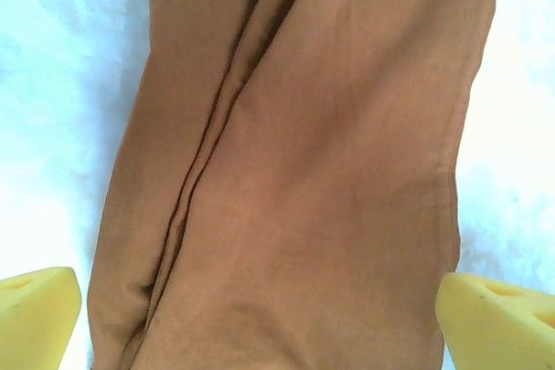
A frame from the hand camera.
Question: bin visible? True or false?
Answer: False.

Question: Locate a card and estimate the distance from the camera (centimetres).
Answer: Not in frame.

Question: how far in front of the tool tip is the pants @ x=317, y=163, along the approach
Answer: 14.2 cm.

